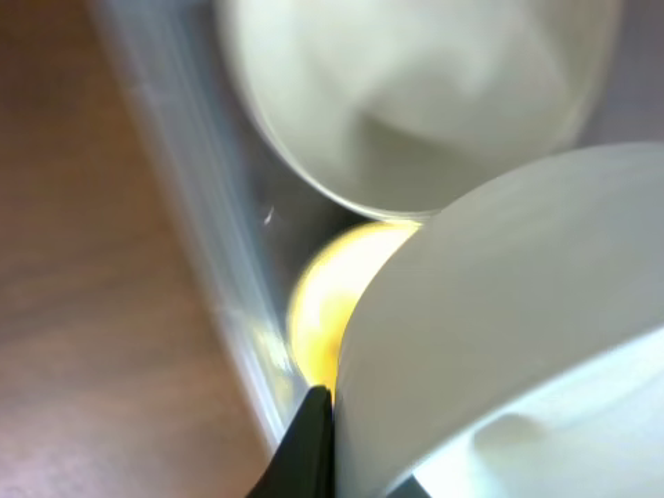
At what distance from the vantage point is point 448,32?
270 millimetres

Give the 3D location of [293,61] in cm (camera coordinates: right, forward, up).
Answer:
(-2.1, 25.4, 10.6)

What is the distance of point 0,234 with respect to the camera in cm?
27.8

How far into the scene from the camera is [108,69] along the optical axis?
0.879ft

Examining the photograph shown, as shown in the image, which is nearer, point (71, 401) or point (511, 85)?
point (511, 85)

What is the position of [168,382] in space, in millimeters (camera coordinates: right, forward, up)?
(-115, 316, -94)

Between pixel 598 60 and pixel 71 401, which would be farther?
pixel 71 401

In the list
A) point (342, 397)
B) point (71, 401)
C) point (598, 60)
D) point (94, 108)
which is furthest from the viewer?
point (71, 401)

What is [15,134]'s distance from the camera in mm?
267

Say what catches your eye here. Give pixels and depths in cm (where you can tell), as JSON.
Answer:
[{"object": "white bowl", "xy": [563, 305]}, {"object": "cream bowl", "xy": [411, 96], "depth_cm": 28.3}, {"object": "container wall", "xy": [198, 208], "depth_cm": 29.4}, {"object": "yellow bowl", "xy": [320, 299], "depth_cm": 30.7}]

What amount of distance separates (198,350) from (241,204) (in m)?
0.107

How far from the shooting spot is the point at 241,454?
0.339 metres

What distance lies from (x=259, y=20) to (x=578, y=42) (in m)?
0.181

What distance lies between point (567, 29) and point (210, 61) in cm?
21.2

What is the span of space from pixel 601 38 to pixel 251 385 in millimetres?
313

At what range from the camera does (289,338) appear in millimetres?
324

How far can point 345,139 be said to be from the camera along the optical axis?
272 millimetres

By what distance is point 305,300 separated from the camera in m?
0.310
